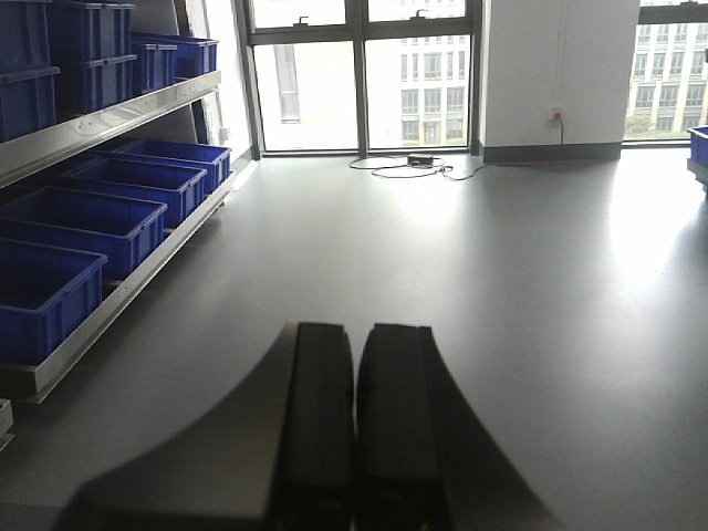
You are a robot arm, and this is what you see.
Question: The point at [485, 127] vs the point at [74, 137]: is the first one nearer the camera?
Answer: no

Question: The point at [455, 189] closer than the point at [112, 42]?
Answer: no

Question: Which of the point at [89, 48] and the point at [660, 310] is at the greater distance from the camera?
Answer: the point at [660, 310]

